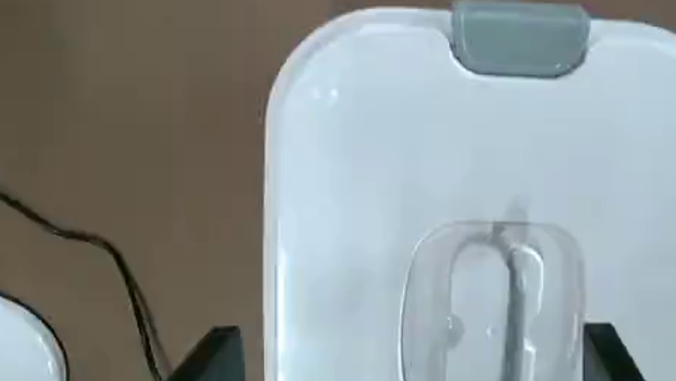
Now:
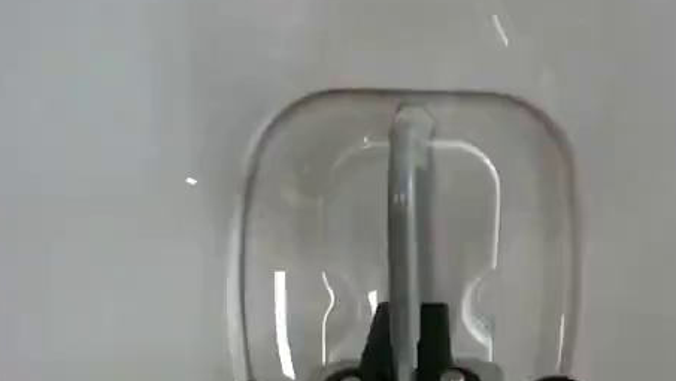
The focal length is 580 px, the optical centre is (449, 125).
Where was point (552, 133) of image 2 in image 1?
[572, 242]
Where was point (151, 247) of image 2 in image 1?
[357, 300]
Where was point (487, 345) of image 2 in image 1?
[531, 352]
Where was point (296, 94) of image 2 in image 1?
[437, 223]
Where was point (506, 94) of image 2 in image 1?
[548, 223]
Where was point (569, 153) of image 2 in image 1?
[580, 252]
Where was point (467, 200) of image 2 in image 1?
[524, 276]
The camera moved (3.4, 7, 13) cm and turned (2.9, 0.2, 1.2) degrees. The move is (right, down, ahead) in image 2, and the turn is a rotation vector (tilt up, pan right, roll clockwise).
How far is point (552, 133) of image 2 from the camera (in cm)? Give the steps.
In image 1: (572, 242)
Lens distortion: small
Corrected for the turn = (572, 242) rotated by (-2.9, -0.2, -1.2) degrees = (574, 270)
Shift in y = 270 − 133 = 137 px
Pixels from centre = 270 − 125 = 145 px
Depth = (focal length × move down − pixels from centre × move ahead) ÷ shift = (580 × 7 − 145 × 13) ÷ 137 = (4060 − 1885) ÷ 137 = 2175 ÷ 137 = 15.9 cm
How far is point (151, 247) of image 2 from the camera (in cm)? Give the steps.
In image 1: (357, 300)
Lens distortion: small
Corrected for the turn = (357, 300) rotated by (-2.9, -0.2, -1.2) degrees = (357, 335)
Shift in x = 357 − 151 = 206 px
Pixels from centre = 357 − 449 = -92 px
Depth = (focal length × move right − pixels from centre × move ahead) ÷ shift = (580 × 3.4 − (-92) × 13) ÷ 206 = (1972 − (-1196)) ÷ 206 = 3168 ÷ 206 = 15.4 cm
